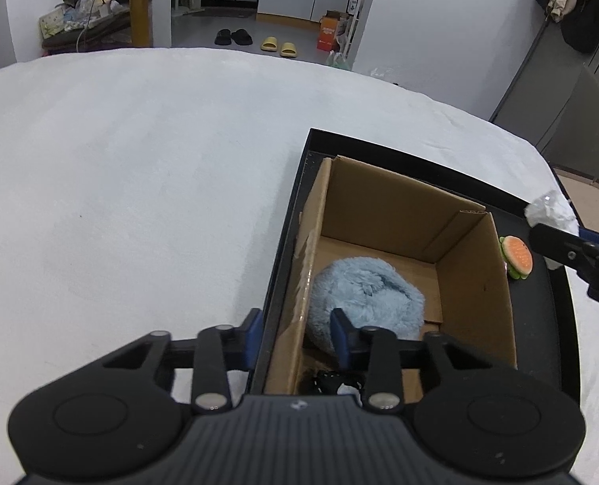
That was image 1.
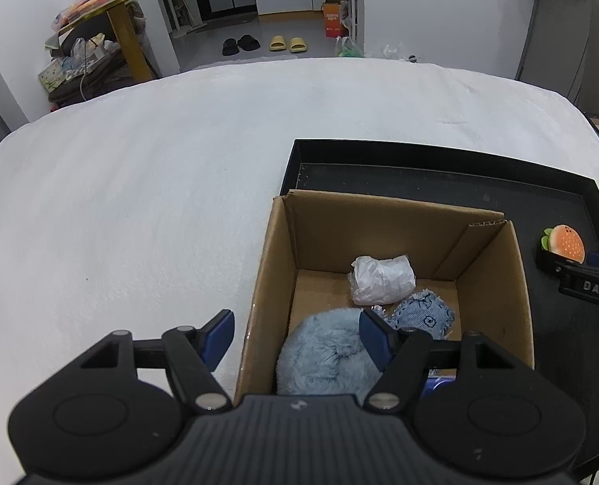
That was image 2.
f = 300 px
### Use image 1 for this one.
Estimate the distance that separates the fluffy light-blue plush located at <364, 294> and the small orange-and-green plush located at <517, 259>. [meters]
~0.259 m

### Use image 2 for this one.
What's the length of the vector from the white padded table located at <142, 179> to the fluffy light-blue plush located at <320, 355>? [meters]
~0.357 m

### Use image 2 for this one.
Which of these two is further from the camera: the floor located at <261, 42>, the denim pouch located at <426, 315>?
the floor

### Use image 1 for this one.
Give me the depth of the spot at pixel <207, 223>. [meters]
~0.294 m

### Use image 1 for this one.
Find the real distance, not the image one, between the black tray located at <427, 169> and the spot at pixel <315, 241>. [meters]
~0.283 m

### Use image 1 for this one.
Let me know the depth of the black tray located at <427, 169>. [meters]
~0.371 m

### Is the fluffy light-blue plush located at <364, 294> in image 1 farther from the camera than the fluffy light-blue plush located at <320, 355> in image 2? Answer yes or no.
yes

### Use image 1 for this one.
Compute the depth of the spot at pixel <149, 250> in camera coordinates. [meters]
~0.263 m

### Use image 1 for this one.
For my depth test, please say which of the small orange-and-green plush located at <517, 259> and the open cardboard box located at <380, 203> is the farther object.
the small orange-and-green plush

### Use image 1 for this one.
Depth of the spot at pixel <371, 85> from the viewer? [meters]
~0.573 m

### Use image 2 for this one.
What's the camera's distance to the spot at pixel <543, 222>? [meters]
~0.264 m

